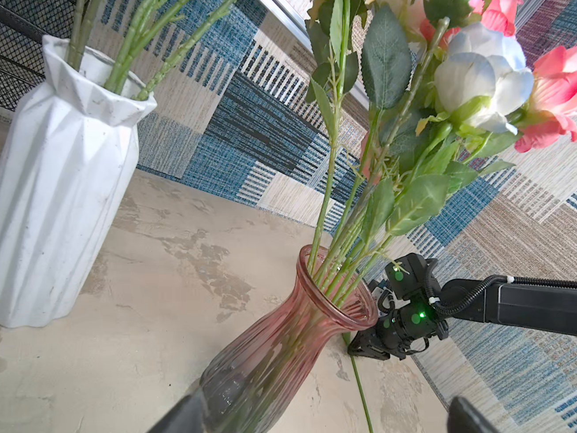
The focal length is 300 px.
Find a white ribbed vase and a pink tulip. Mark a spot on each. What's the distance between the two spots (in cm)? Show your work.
White ribbed vase: pixel (70, 151), depth ~ 21.2 cm
Pink tulip: pixel (567, 80), depth ~ 26.0 cm
Offset across the image ~ 40.2 cm
Depth offset = 26.0 - 21.2 = 4.8 cm
Total distance = sqrt(offset across the image**2 + depth offset**2) = sqrt(40.2**2 + 4.8**2) = 40.5 cm
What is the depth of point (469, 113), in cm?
21.9
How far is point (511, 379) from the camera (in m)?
0.69
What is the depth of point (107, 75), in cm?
24.2
